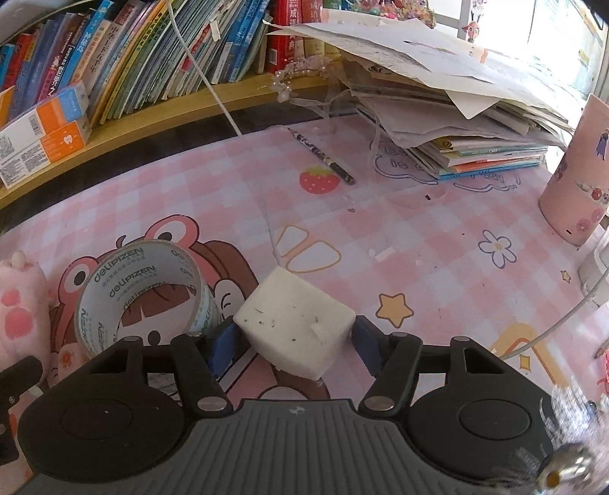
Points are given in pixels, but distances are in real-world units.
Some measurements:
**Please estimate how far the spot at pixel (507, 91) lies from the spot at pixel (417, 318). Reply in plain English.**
The distance is about 214 mm.

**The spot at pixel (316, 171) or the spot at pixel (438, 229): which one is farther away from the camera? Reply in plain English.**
The spot at pixel (316, 171) is farther.

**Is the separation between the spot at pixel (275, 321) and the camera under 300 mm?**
yes

